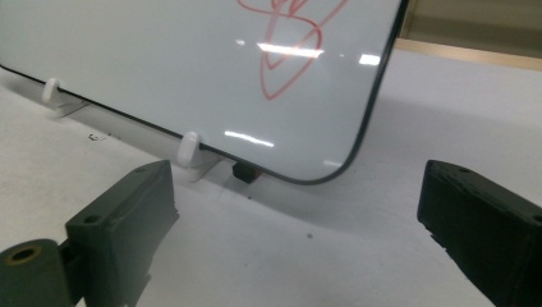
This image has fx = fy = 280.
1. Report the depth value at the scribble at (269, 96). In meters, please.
About 0.164 meters.
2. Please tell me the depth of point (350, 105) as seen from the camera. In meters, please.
About 0.146 meters.
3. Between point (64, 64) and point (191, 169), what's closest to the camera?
Point (191, 169).
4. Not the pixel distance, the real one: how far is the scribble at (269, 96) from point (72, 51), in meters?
About 0.194 meters.
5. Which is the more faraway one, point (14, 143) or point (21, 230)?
Point (14, 143).
